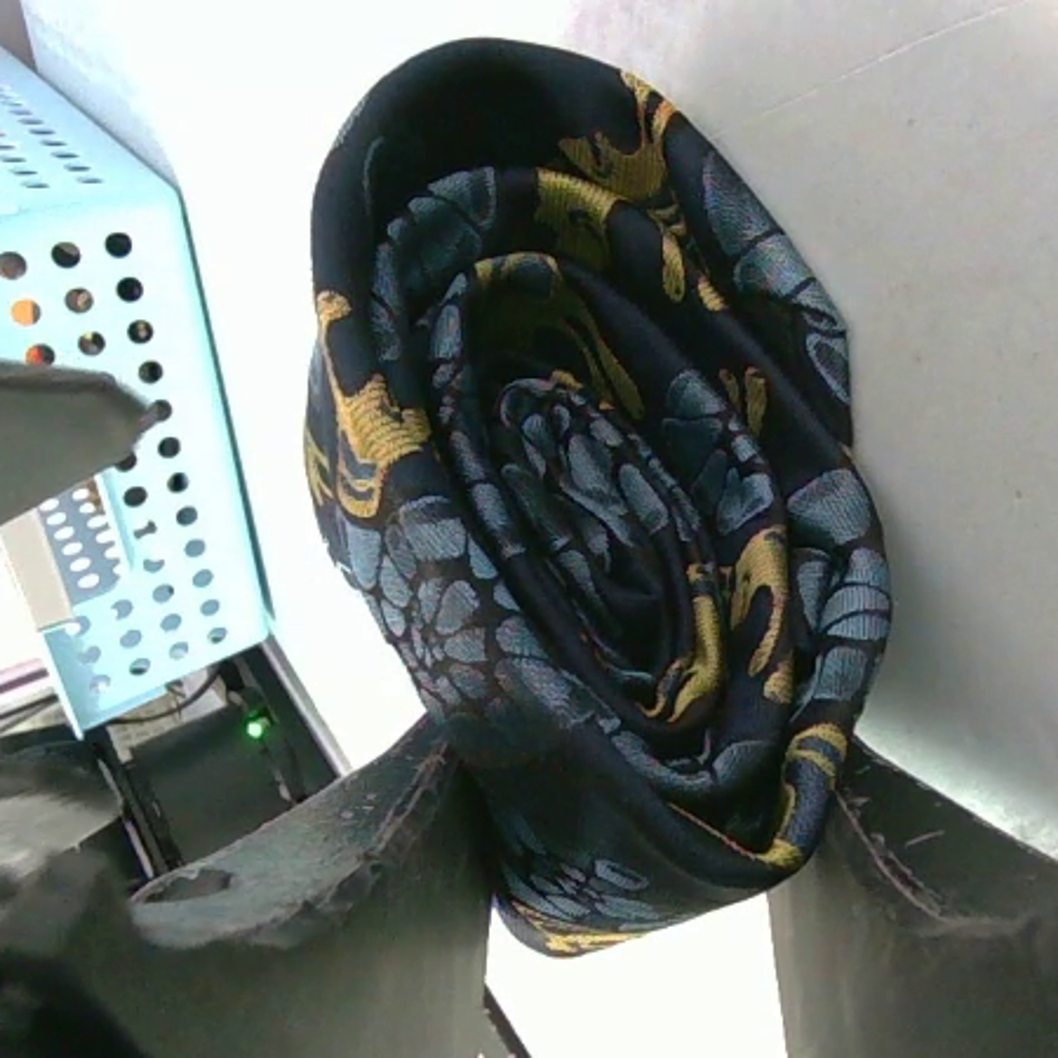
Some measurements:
[INFO] the perforated light blue basket z-depth (mm): 300
[INFO] length (the fabric at (600, 527)) (mm): 94
[INFO] estimated width of the fabric at (600, 527) (mm): 61
[INFO] camera depth of the fabric at (600, 527) (mm): 112
